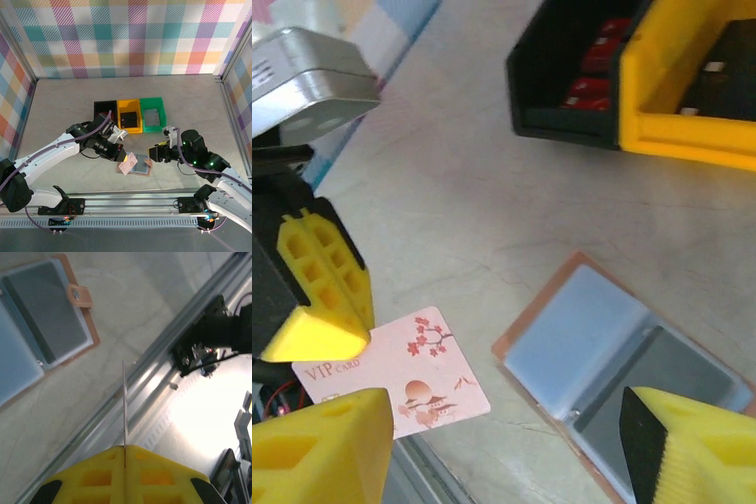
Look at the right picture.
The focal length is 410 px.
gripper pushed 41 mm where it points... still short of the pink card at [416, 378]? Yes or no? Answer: Yes
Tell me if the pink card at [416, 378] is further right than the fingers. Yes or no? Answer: No
